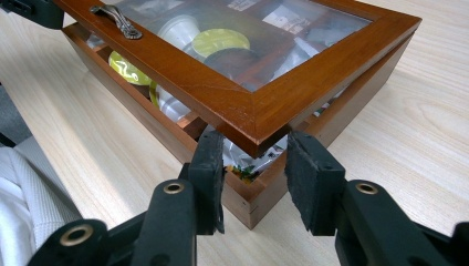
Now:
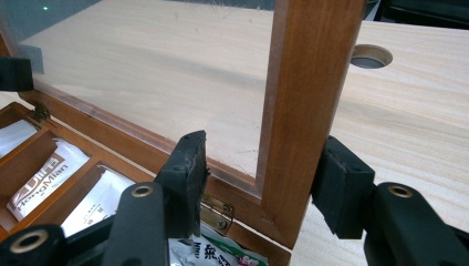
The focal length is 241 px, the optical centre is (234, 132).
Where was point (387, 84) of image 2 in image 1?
out of view
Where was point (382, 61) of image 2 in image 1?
out of view
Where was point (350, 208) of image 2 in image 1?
on the gripper
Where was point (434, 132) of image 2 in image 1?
out of view
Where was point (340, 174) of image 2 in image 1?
on the gripper
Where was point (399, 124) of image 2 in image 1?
out of view
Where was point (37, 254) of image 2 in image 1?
on the gripper
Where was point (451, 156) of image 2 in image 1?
out of view
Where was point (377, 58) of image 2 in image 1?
out of view
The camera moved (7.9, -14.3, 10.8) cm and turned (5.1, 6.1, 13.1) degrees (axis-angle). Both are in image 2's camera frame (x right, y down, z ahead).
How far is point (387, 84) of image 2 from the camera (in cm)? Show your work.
Same point in image 1: out of view, so can't triangulate
Depth: about 23.8 cm
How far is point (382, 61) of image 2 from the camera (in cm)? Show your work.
Same point in image 1: out of view, so can't triangulate
Depth: about 26.7 cm
